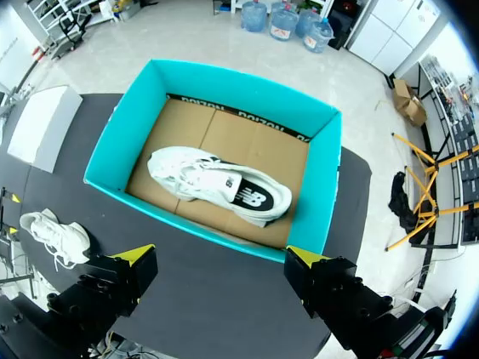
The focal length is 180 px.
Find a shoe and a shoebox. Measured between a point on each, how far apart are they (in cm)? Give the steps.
Shoe: pixel (218, 182), depth: about 29.9 cm
Shoebox: pixel (316, 213), depth: about 28.2 cm
Offset across the image: about 17.8 cm
Depth offset = 29.9 - 28.2 = 1.7 cm
Straight-line distance = sqrt(offset across the image^2 + depth offset^2) = sqrt(17.8^2 + 1.7^2) = 17.9 cm
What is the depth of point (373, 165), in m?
1.22
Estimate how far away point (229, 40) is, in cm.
147.0
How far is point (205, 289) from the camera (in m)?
0.36
